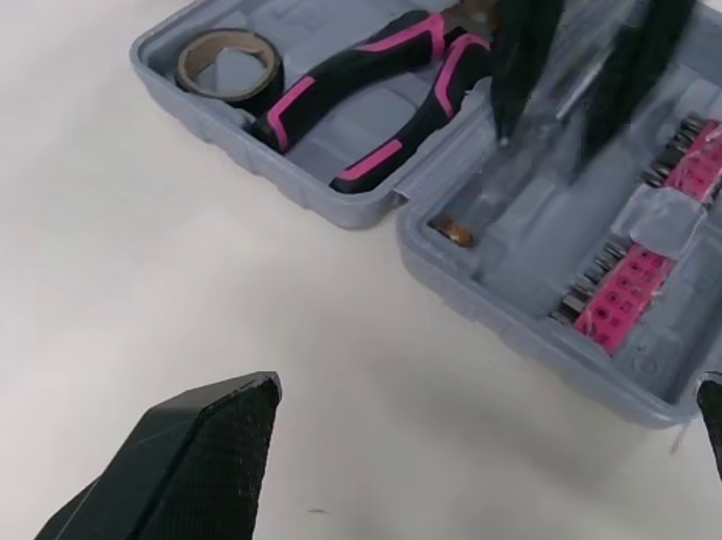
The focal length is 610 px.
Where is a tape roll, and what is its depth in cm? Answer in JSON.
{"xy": [203, 51], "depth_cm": 24.7}
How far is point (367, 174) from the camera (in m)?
0.219
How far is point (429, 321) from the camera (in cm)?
21.1
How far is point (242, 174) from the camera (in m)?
0.231
